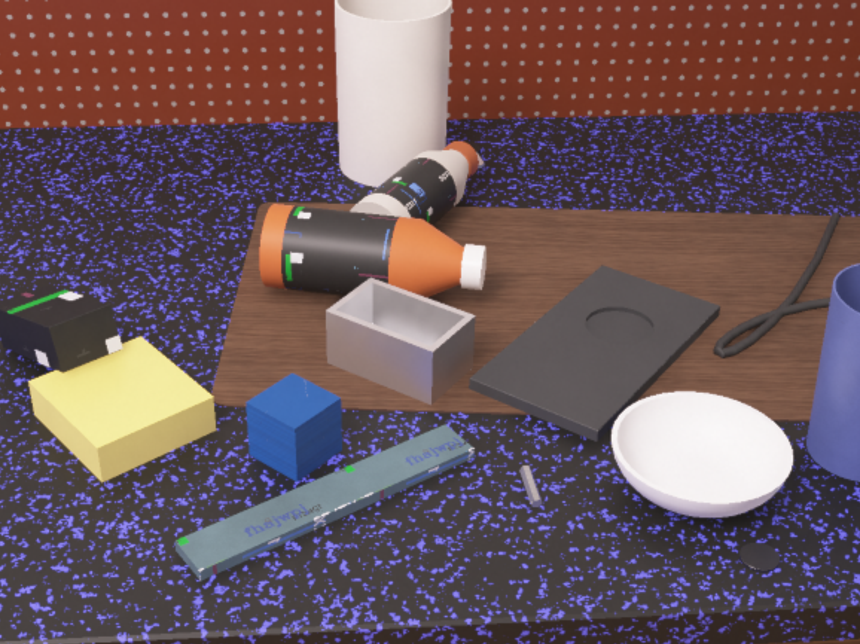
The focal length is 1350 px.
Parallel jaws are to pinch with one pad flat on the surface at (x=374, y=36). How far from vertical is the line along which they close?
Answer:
90°
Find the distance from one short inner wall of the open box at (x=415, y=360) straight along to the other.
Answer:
7.1 cm
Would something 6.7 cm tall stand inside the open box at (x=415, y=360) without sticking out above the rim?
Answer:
No
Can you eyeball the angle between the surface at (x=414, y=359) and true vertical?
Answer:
0°
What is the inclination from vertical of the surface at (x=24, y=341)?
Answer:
0°
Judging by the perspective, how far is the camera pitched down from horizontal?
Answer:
33°
